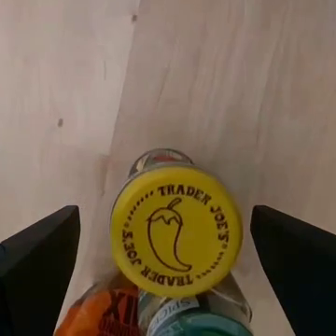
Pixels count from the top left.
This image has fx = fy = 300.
Distance, please: fingertips to the green lid @ (200, 323).
~39 mm
To get my fingers lined up with the yellow-lidded jar @ (176, 230), which way and how far do I move sideways?
4 mm right
In this picture, the packet @ (102, 318) is left of the gripper or right?
left
What's the distance from my viewpoint to the packet @ (102, 318)?
~164 mm
